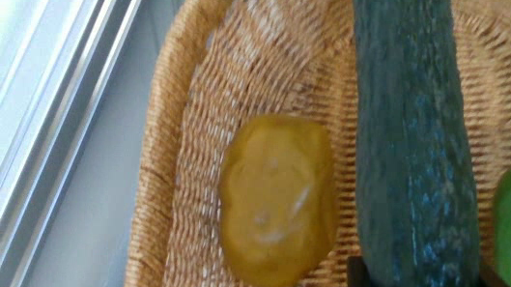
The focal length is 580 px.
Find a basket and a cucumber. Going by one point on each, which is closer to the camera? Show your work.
Basket: pixel (261, 42), depth: about 32.5 cm
Cucumber: pixel (415, 180), depth: about 15.3 cm
Compare the depths: 15.3 < 32.5
Closer: cucumber
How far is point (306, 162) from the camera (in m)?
0.28
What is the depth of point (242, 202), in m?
0.28
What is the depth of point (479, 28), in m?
0.33
